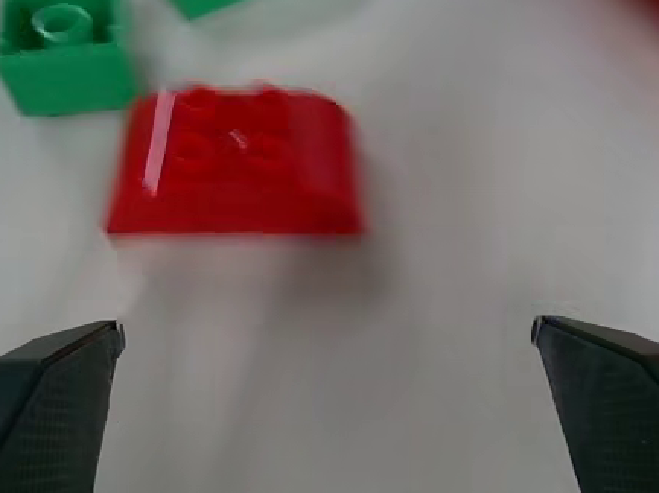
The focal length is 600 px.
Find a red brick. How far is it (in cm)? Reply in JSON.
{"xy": [236, 160], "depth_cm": 13.6}
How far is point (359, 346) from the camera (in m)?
0.14
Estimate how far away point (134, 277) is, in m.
0.14
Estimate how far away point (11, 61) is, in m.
0.14
